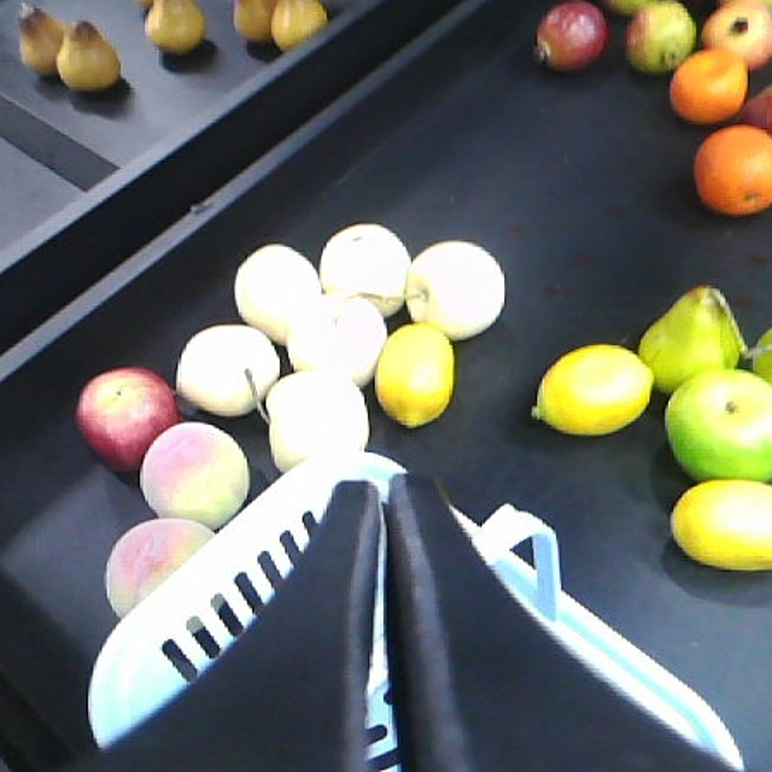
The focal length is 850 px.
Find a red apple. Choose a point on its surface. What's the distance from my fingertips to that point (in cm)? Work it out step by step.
Where the fingertips would meet: at (385, 532), depth ≈ 12.0 cm
Red apple: at (126, 415), depth ≈ 64.8 cm
Forward = object depth - fingertip depth = 64.8 - 12.0 = 52.8 cm
Right of the fingertips ≈ -19.5 cm
Down from the fingertips ≈ 4.3 cm
Distance = √(forward² + right² + down²) = √(52.8² + (-19.5)² + 4.3²) = 56.4 cm
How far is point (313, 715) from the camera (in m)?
0.07
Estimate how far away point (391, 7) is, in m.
1.04
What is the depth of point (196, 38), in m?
1.13
